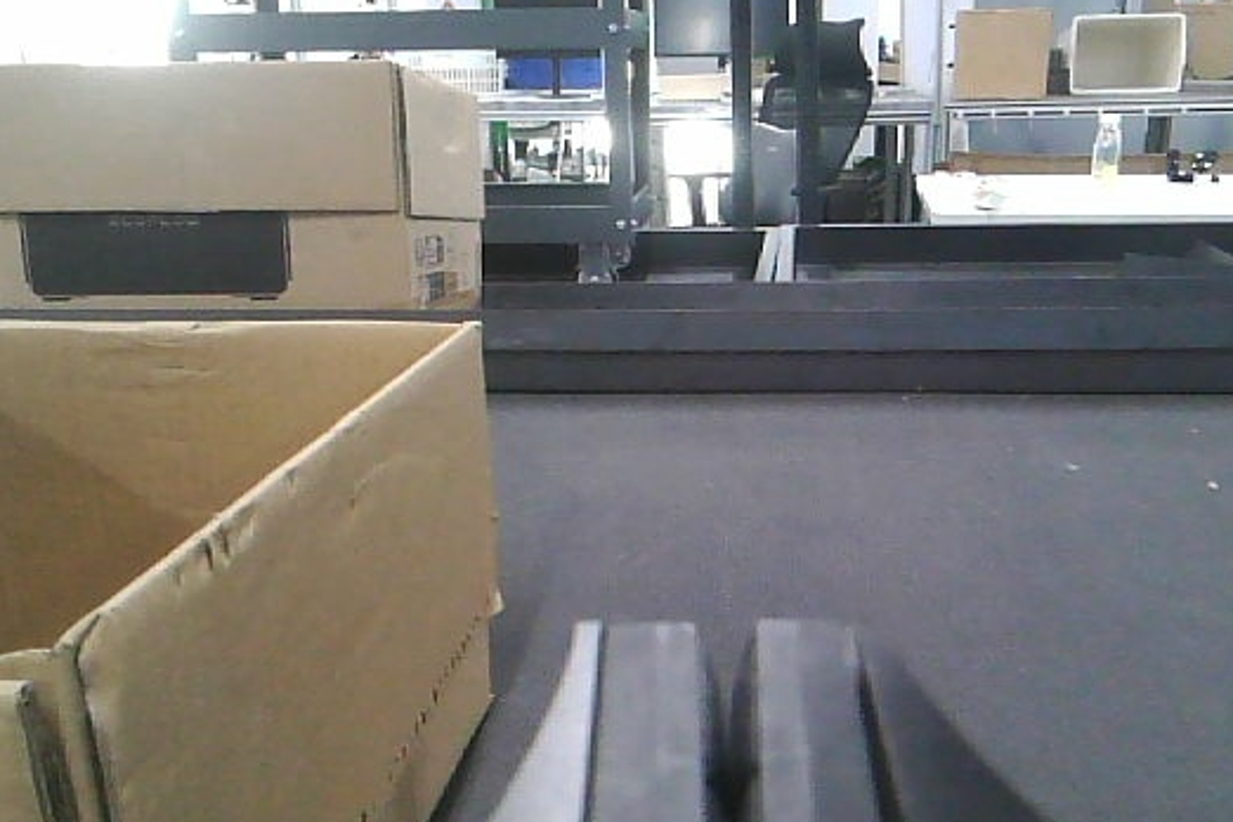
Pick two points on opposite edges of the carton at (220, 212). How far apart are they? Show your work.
Physical size ≈ 22.9 cm
Edge pixels: (220, 64), (220, 305)
Apparent size = 305 − 64 = 241 px
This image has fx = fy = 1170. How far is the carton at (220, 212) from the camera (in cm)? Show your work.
Depth = focal length × physical size ÷ apparent size = 1170 × 22.9 ÷ 241 = 111.2 cm
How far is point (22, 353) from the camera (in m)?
0.573
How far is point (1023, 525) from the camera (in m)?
0.776
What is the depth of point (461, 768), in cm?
53.9
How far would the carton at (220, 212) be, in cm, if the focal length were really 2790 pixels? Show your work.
Depth = focal length × physical size ÷ apparent size = 2790 × 22.9 ÷ 241 = 265.1 cm
